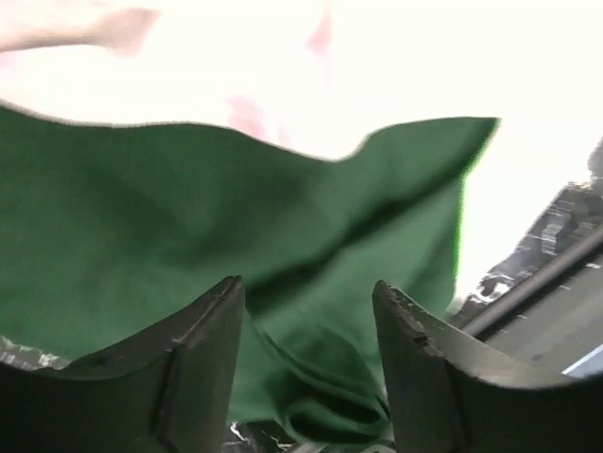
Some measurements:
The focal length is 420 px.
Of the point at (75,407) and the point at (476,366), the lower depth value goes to the point at (75,407).
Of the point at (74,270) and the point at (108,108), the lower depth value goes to the point at (108,108).
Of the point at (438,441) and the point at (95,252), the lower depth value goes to the point at (438,441).
